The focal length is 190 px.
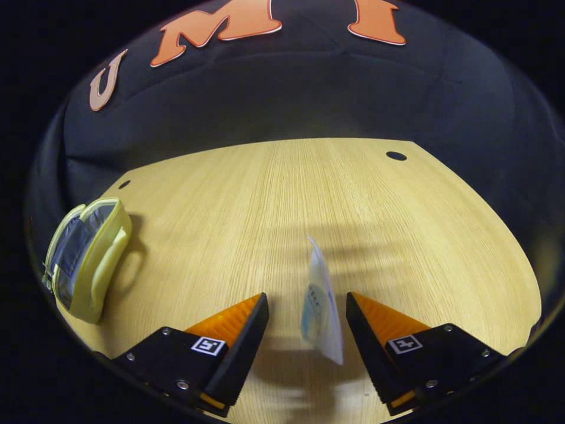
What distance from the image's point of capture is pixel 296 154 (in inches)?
16.90

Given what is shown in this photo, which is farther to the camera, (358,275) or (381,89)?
(381,89)

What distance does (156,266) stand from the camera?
0.721ft

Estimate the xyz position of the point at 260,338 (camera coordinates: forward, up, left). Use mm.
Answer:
(115, -110, 20)

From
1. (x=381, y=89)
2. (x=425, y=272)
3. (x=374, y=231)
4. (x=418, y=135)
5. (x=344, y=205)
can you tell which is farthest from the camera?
(x=418, y=135)

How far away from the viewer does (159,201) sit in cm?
35.7

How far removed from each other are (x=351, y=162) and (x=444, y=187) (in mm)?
216

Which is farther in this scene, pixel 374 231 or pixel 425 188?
pixel 425 188

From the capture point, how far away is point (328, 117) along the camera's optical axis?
1.413 ft

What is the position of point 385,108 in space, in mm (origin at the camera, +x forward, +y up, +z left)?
(381, 326, -267)

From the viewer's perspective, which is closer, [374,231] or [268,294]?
[268,294]

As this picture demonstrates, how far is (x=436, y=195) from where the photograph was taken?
26.5 centimetres

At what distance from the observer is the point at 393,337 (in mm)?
67

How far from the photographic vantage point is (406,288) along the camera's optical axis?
0.15 metres

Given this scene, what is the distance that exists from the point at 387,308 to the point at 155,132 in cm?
68.7

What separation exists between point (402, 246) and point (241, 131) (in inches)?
19.30

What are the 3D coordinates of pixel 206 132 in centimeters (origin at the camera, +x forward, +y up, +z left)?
(46.8, 25.9, 22.2)

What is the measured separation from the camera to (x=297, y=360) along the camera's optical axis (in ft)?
0.39

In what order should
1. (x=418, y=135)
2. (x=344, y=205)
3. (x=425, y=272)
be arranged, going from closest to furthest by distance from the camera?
1. (x=425, y=272)
2. (x=344, y=205)
3. (x=418, y=135)

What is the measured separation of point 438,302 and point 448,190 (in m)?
0.28

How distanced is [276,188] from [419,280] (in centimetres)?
27.3

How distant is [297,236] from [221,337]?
0.563 ft

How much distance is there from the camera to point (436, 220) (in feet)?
0.72
